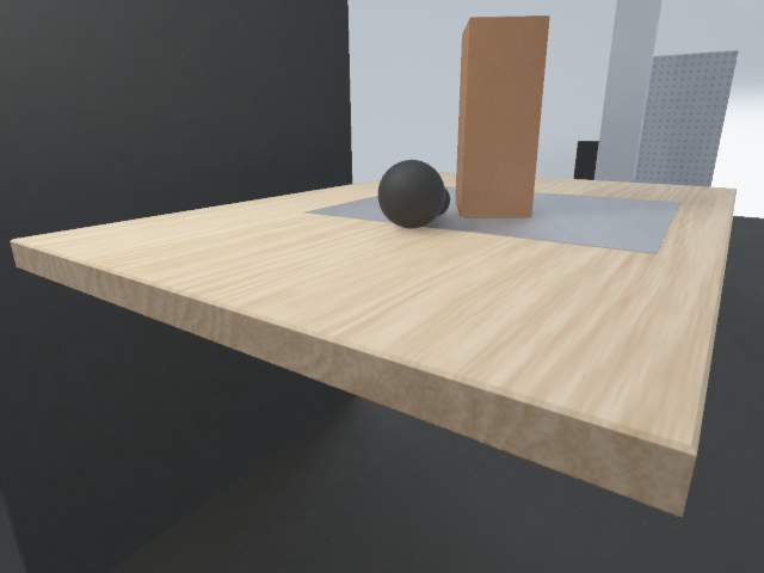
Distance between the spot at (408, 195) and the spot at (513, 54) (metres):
0.187
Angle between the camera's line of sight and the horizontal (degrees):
18
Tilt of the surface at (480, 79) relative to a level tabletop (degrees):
90
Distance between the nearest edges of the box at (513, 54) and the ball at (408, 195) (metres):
0.047
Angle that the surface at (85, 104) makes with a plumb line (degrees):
0
